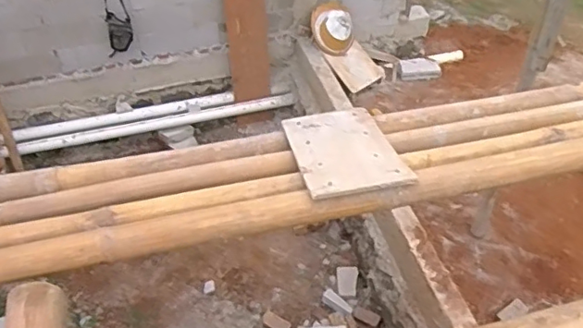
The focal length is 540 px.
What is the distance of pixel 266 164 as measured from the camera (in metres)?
1.022

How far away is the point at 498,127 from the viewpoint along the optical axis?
105.5 cm

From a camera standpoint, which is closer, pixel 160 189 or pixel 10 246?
pixel 10 246

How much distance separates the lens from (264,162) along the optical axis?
102.7cm

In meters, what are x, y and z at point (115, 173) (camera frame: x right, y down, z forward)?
(-0.337, 0.018, 1.031)

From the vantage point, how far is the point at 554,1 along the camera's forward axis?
2.084 m

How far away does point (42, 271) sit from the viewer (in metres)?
0.831

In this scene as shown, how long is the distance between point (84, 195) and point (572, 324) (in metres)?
0.801

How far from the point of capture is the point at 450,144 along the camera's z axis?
1.019 m

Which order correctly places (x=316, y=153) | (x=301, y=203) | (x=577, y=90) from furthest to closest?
(x=577, y=90)
(x=316, y=153)
(x=301, y=203)

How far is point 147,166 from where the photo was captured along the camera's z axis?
1.046 meters

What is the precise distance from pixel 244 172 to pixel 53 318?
416 millimetres

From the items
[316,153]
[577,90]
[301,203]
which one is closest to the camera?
[301,203]

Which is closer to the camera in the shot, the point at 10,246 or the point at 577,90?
the point at 10,246

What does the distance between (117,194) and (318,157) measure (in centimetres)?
38.3

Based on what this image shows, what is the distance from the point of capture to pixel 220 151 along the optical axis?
105.9cm

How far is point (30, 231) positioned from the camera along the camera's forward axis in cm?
91.3

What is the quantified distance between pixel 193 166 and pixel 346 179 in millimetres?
316

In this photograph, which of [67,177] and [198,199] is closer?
[198,199]

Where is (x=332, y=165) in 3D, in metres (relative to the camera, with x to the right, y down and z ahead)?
(0.070, 0.003, 0.938)

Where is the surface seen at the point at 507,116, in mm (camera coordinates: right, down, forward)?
(424, -93, 1085)

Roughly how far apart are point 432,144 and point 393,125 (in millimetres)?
90

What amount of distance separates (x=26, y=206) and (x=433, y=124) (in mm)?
783
